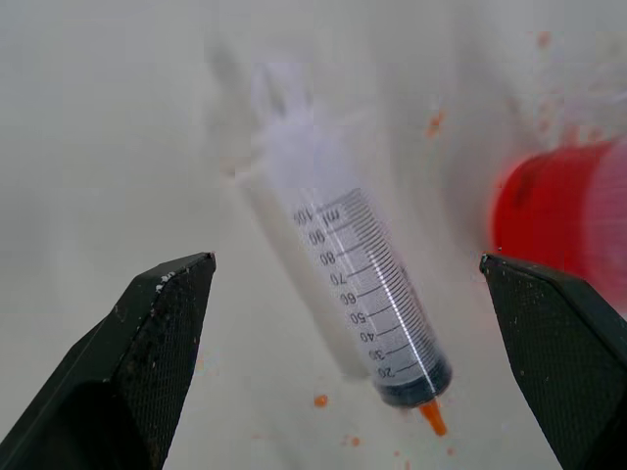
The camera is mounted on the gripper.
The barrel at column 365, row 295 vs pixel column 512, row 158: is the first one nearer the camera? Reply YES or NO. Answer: YES
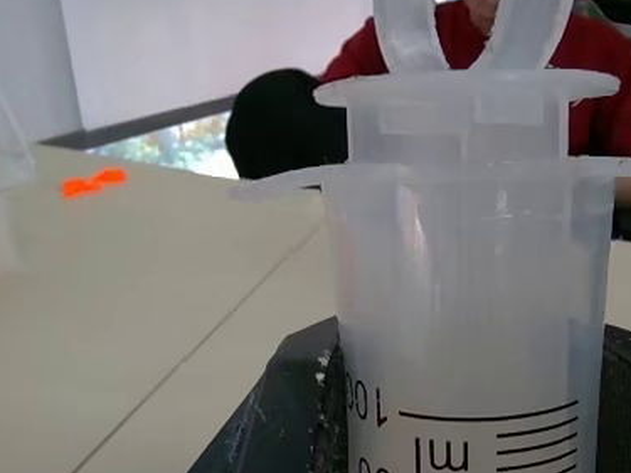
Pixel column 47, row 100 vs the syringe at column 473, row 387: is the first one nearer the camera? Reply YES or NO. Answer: NO
